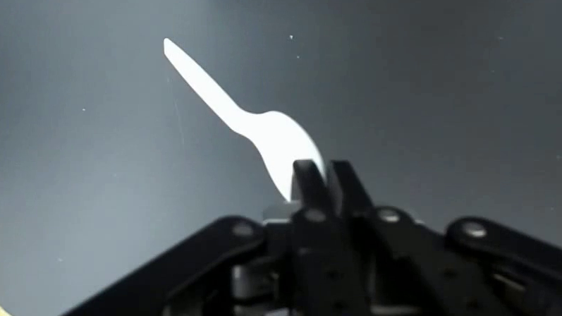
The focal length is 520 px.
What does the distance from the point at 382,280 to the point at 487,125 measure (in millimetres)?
297

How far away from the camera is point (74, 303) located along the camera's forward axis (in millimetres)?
491

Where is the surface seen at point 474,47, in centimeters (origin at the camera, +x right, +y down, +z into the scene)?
(12.7, -7.3, 35.4)

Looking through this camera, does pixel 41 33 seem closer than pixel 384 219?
No

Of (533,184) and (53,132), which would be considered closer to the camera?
(53,132)

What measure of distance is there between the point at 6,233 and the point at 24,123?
121 millimetres

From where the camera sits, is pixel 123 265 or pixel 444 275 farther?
pixel 123 265

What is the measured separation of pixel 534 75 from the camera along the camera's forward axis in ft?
1.202

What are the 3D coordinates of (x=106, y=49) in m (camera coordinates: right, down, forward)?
(-0.121, -0.076, 0.349)

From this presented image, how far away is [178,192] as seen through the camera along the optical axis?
16.43 inches

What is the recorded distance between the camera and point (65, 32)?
341 mm

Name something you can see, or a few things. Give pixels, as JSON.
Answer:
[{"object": "spoon", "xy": [247, 123]}]

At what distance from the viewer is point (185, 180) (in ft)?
1.346

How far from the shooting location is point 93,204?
424 mm

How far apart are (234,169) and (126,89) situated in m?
0.103

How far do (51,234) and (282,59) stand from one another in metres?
0.259

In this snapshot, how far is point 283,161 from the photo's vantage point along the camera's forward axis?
15.8cm

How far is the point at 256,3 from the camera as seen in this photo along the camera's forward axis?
33.3 cm
